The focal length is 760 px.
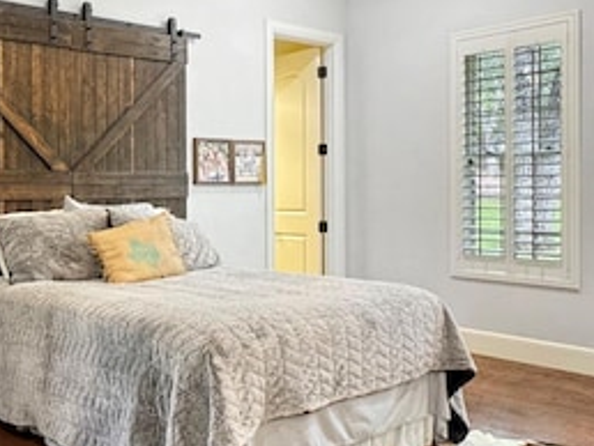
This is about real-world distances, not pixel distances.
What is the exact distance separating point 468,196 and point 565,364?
1.39 m

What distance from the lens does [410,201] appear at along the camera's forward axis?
631 cm

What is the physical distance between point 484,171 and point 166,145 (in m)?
2.34

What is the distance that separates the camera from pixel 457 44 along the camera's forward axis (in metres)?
6.03

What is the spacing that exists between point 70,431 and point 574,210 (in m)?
3.71

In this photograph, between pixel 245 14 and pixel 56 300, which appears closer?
pixel 56 300

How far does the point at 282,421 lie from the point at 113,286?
125cm

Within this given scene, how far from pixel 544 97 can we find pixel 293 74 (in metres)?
2.24

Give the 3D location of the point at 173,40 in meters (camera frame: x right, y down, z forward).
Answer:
(-0.87, -1.26, 5.34)

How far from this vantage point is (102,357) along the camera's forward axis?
298 cm

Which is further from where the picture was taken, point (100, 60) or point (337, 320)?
point (100, 60)

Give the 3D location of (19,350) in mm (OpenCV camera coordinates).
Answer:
(-1362, 625, 3556)

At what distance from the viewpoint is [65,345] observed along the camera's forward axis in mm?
3219

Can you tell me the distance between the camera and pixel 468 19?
5.99m

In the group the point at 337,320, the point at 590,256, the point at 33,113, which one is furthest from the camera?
the point at 590,256

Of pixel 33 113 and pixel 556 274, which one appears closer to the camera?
pixel 33 113

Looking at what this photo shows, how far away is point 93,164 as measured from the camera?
4821 millimetres

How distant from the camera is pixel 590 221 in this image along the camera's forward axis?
5322 millimetres

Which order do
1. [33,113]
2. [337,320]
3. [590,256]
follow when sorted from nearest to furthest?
[337,320], [33,113], [590,256]

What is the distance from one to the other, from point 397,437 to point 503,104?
307cm

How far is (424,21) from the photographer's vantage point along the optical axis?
6.24 metres

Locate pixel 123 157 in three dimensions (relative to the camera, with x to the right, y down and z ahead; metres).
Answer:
(-1.17, -0.43, 5.02)

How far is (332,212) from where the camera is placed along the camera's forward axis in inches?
261
